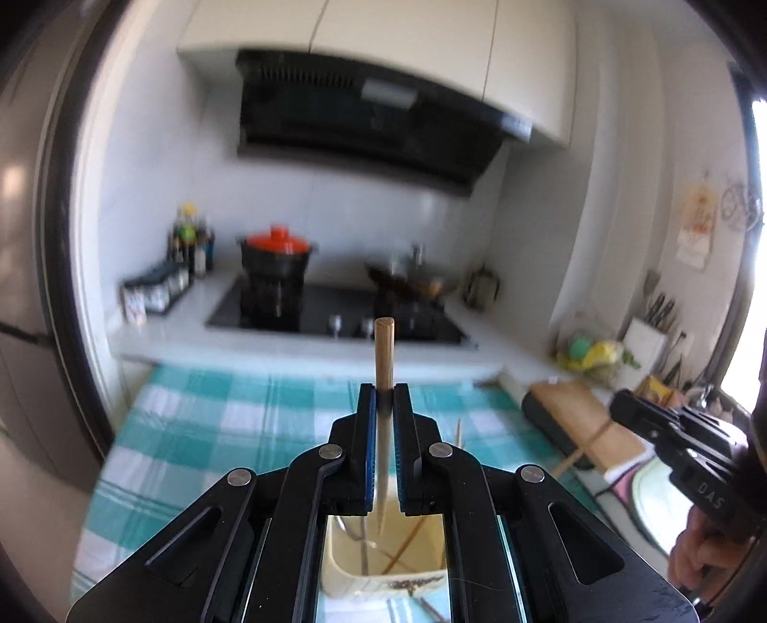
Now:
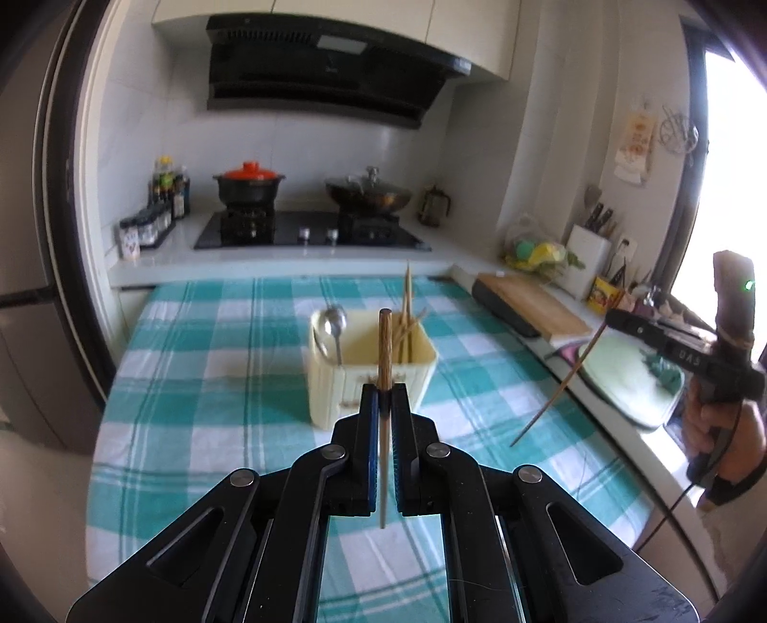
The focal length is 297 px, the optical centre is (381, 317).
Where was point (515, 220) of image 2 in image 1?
[570, 312]
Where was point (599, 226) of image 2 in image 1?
[659, 320]
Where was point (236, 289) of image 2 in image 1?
[247, 388]
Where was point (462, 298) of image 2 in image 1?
[510, 411]
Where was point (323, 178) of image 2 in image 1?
[361, 251]
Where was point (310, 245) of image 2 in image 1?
[341, 337]
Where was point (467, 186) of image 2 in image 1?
[519, 268]
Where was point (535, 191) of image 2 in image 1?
[592, 277]
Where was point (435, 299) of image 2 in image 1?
[480, 414]
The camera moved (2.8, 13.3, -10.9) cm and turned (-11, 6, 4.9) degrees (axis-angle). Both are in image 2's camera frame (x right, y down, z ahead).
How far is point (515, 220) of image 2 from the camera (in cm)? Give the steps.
In image 1: (570, 312)
Lens distortion: too large to triangulate
Depth ≈ 101.6 cm
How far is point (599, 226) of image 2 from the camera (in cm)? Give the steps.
In image 1: (659, 320)
Lens distortion: too large to triangulate
Depth ≈ 80.9 cm
